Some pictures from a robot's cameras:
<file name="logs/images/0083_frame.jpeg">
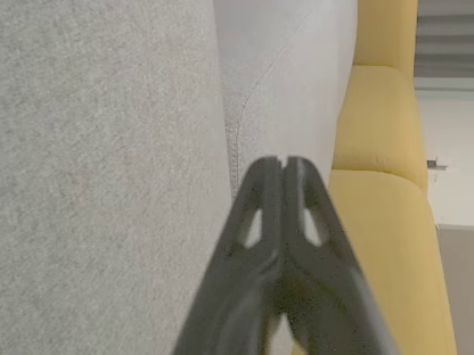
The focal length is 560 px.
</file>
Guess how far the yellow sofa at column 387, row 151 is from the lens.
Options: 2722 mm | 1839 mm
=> 1839 mm
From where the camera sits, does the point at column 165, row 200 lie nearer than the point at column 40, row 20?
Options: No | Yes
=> No
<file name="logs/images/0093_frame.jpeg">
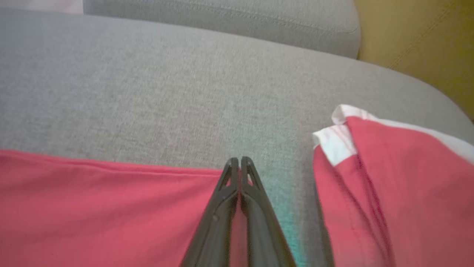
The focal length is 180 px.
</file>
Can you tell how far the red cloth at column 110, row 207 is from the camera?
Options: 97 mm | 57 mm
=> 97 mm
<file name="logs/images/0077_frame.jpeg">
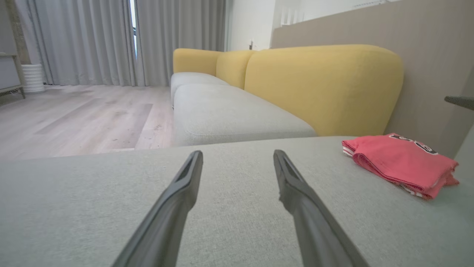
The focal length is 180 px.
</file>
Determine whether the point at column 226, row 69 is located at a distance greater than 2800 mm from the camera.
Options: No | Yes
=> No
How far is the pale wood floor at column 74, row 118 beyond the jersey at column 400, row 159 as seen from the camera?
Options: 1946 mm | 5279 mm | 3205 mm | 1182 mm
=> 1182 mm
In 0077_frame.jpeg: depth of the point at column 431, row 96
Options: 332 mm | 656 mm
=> 656 mm
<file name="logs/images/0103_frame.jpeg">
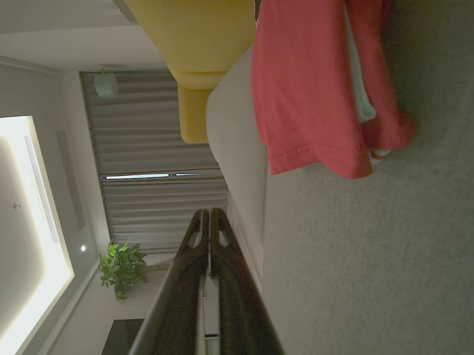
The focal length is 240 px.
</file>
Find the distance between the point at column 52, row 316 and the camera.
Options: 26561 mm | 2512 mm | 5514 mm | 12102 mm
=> 2512 mm
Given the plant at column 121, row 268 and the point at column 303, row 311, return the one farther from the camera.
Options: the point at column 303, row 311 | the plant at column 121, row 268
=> the plant at column 121, row 268
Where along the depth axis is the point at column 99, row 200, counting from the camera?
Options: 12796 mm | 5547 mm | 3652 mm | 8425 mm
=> 3652 mm
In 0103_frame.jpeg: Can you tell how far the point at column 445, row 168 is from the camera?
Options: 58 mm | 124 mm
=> 124 mm
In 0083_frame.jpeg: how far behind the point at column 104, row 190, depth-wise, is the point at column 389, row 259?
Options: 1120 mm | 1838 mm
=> 1120 mm
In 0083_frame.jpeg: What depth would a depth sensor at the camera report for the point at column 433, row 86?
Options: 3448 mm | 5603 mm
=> 3448 mm
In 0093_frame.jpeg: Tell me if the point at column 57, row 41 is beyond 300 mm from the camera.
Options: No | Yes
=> No
